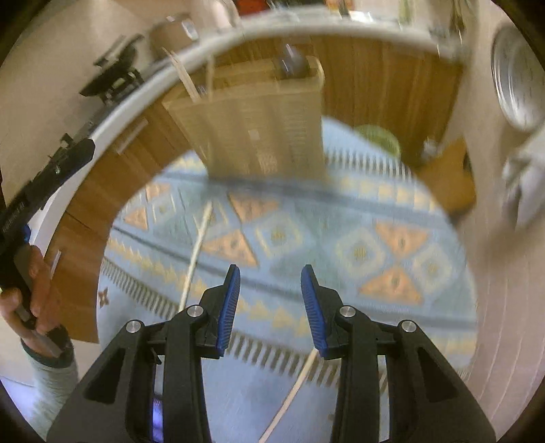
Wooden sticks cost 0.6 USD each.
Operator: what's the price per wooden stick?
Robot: Each wooden stick costs 0.6 USD.
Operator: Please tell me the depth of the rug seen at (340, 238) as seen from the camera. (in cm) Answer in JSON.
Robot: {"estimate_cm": 24.0}
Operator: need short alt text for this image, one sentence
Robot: A black gripper points down at a patterned rug with thin sticks lying on it, near an open cardboard box in a kitchen.
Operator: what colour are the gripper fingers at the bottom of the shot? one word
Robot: Black
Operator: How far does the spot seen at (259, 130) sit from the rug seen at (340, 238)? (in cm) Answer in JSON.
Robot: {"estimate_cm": 15.8}
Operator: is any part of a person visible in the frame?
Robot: Yes, a hand and arm show at the left edge.
